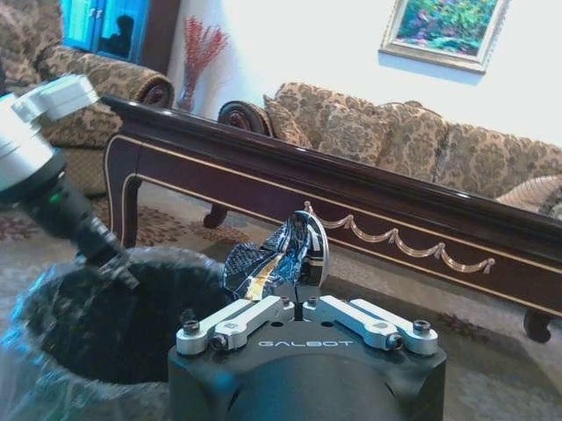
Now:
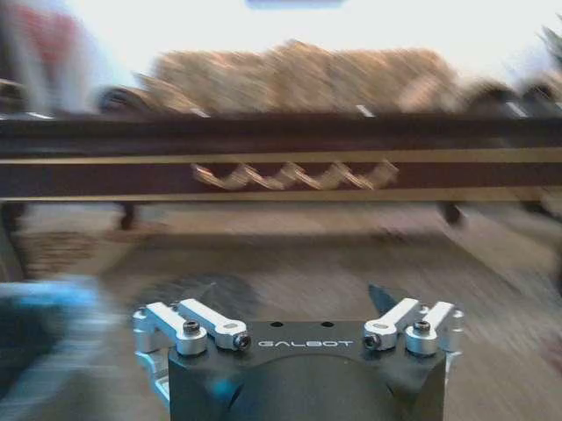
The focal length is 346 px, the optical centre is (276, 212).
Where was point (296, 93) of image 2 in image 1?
[402, 152]
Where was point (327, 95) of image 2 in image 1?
[433, 162]
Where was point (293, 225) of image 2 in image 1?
[361, 276]
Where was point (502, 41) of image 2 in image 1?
out of view
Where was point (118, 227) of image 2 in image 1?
[203, 223]
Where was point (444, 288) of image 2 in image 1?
[508, 400]
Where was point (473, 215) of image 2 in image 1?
[558, 336]
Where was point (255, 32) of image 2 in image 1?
[379, 84]
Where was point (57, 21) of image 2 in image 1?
[213, 34]
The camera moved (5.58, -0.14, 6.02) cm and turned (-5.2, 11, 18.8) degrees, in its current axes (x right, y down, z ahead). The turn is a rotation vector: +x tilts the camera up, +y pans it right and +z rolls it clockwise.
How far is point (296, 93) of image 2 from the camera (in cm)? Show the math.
In image 1: (402, 152)
Lens distortion: small
Corrected for the turn = (402, 152) rotated by (5.2, -11, -18.8) degrees = (304, 96)
Parallax in x = 304 - 296 = 8 px, too small to triangulate
Depth ≈ 245.0 cm
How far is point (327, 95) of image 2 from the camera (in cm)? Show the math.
In image 1: (433, 162)
Lens distortion: small
Corrected for the turn = (433, 162) rotated by (5.2, -11, -18.8) degrees = (334, 98)
Parallax in x = 334 - 327 = 7 px, too small to triangulate
Depth ≈ 246.5 cm
